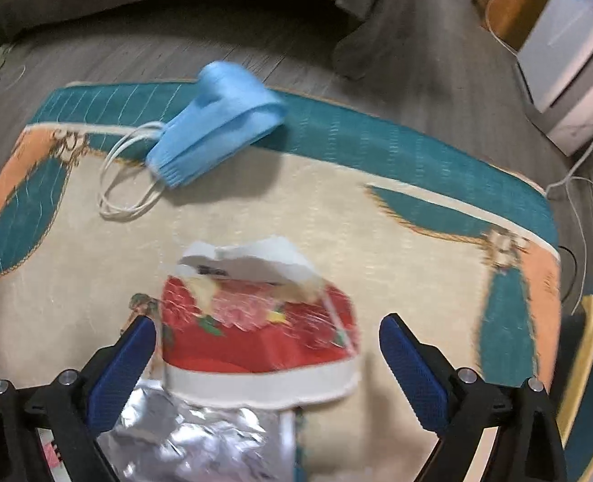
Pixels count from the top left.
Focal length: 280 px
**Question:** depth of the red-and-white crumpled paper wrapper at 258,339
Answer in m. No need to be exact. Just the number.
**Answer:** 0.11

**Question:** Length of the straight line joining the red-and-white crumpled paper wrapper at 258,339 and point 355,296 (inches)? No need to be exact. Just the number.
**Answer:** 2

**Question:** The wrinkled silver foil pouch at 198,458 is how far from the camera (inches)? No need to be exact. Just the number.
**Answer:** 3

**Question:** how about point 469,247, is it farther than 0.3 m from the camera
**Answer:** No.

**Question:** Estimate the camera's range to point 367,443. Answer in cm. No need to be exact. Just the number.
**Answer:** 12

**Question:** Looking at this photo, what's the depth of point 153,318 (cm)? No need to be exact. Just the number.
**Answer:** 13

